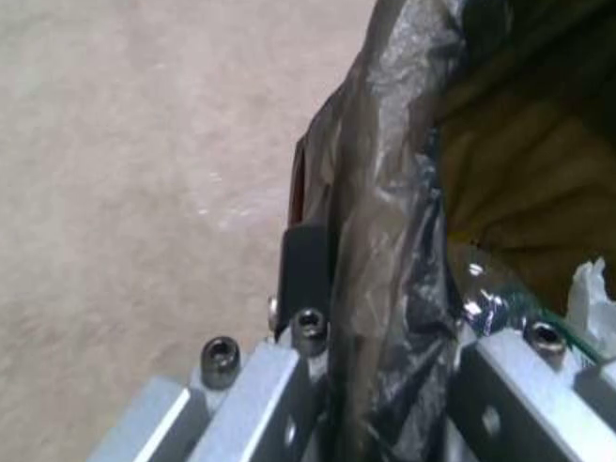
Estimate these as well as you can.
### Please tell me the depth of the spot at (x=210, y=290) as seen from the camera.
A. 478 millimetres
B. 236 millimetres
A

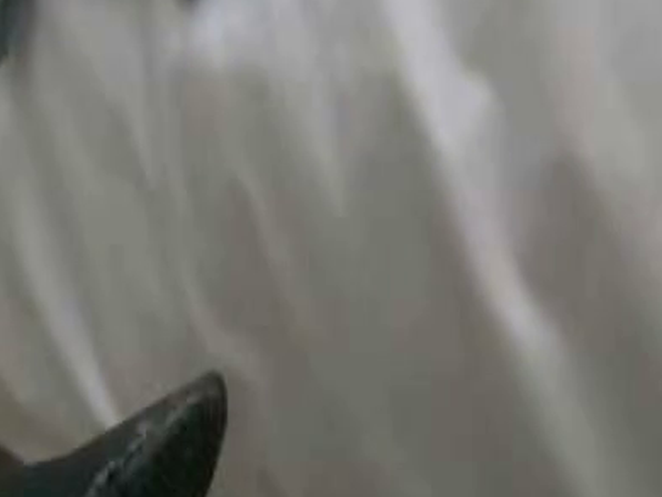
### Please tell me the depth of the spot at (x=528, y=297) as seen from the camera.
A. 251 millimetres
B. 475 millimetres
A

